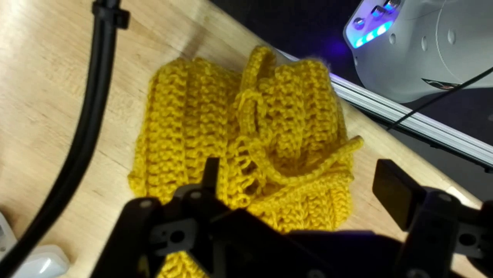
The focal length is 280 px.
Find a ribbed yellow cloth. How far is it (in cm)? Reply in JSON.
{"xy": [257, 118], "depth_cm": 18.4}
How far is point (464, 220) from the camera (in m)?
0.11
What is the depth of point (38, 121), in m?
0.22
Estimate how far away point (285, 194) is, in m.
0.19
